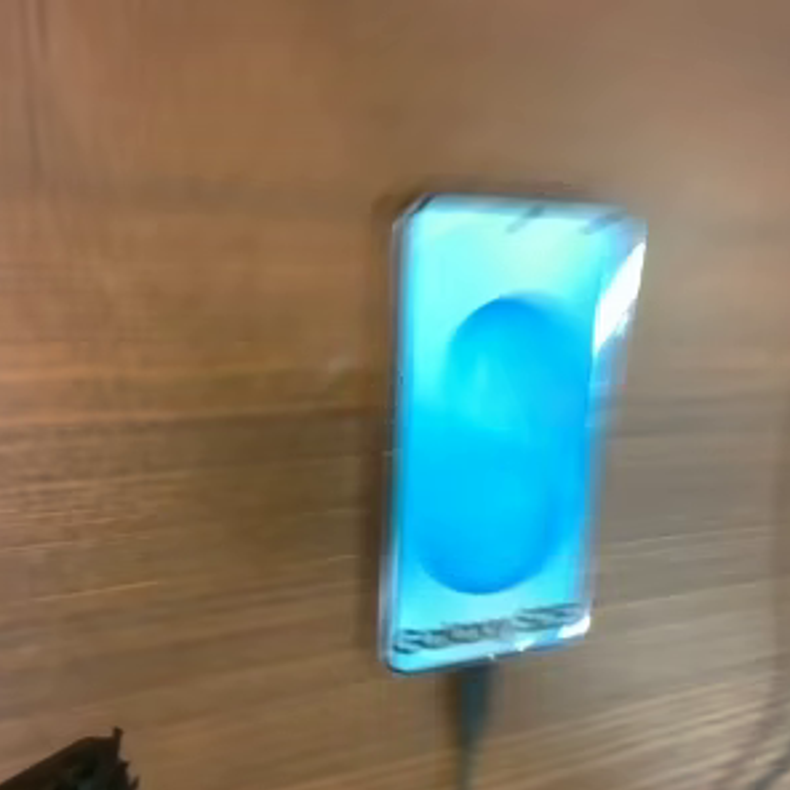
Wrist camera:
### how long the rectangular phone at x=519, y=268 is?
Estimated 14.5 centimeters.

